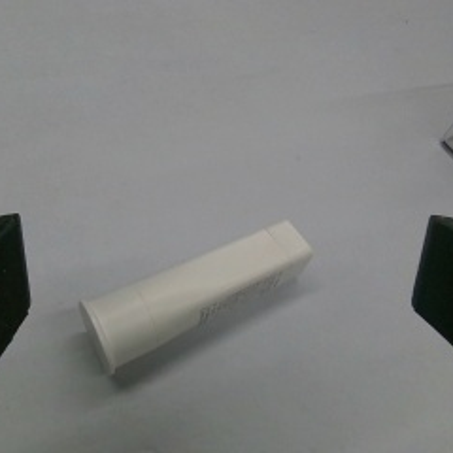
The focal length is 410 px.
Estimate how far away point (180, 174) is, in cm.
20.7
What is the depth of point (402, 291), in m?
0.180
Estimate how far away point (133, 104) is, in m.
0.235
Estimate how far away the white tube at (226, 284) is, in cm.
15.7
